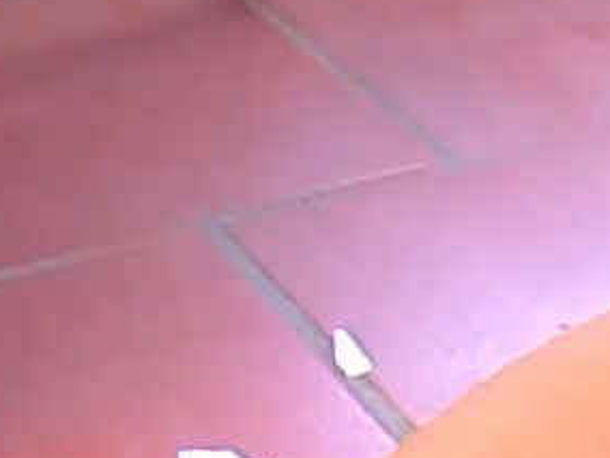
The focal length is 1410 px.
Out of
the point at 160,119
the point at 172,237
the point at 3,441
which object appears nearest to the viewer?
the point at 3,441

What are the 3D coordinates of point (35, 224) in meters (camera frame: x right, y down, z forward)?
(-0.215, -0.003, 1.136)

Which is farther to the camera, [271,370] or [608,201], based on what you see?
[608,201]

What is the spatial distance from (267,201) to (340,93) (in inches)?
7.41

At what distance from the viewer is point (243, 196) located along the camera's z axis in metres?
1.188

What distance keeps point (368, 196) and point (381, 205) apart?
1.3cm

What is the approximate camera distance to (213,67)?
1.330 m

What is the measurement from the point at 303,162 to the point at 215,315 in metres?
0.243

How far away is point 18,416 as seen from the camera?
0.909 metres

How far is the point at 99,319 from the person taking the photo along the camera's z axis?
99.1 cm

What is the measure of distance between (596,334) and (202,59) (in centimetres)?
106.3

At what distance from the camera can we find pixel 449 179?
125.5 cm

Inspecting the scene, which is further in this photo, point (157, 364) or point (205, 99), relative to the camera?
point (205, 99)

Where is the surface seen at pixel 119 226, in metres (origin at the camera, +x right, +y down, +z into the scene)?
(-0.147, -0.002, 1.129)

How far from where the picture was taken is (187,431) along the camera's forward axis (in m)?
0.921

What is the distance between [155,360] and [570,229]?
1.395ft

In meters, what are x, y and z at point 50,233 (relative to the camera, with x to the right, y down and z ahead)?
(-0.202, 0.004, 1.129)

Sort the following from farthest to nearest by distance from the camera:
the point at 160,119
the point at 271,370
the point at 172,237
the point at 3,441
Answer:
1. the point at 160,119
2. the point at 172,237
3. the point at 271,370
4. the point at 3,441

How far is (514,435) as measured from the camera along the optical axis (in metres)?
0.294

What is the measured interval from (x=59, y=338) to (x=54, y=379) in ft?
0.123

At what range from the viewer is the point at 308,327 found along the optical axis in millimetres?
1039

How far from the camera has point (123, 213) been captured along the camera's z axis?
114.4 cm

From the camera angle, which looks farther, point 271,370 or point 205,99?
point 205,99
